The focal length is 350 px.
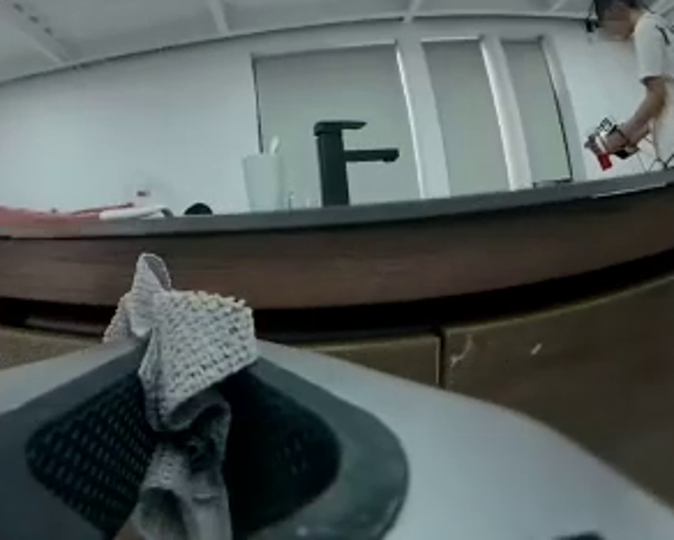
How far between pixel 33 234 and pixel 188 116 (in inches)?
130.90

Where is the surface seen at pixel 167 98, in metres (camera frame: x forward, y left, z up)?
(2.884, 1.614, 1.687)

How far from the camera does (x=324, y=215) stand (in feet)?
0.755

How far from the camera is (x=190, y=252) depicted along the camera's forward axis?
223 millimetres

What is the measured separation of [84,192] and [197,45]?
201.3 centimetres

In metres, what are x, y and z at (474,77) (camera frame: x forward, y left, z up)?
(3.515, -1.596, 1.903)

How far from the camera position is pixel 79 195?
2839mm

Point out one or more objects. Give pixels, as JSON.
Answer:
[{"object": "cloth", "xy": [185, 365]}]

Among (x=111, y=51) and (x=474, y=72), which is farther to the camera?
(x=474, y=72)

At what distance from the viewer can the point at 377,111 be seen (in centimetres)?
335.5

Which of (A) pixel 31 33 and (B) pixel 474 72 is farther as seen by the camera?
(B) pixel 474 72

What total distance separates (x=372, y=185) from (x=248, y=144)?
1264 mm

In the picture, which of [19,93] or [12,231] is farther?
[19,93]

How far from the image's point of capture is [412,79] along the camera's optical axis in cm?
328.8

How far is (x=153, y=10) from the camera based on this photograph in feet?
7.564

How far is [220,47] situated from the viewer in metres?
2.914

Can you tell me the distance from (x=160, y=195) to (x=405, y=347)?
130.55 inches

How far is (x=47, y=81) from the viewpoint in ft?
8.401
